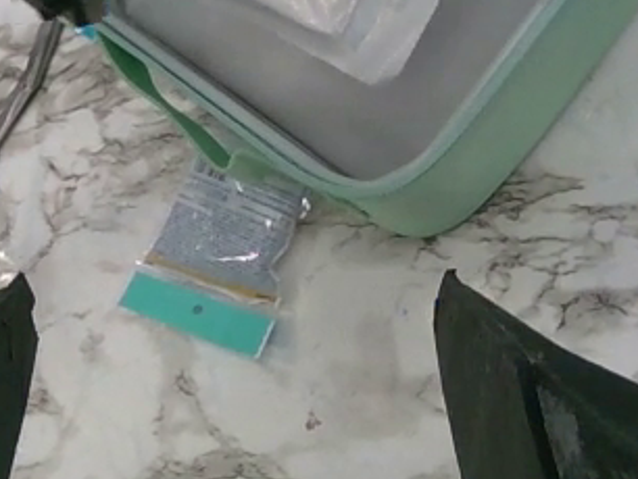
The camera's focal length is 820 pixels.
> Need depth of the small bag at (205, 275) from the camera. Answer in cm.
The small bag at (205, 275) sits about 38.8 cm away.
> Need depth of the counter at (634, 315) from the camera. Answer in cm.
The counter at (634, 315) sits about 32.6 cm away.
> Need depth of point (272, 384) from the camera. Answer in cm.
Point (272, 384) sits about 38.1 cm away.
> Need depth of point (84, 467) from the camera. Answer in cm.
Point (84, 467) sits about 41.4 cm away.
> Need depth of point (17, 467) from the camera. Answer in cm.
Point (17, 467) sits about 43.0 cm away.
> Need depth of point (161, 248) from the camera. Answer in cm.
Point (161, 248) sits about 39.8 cm away.
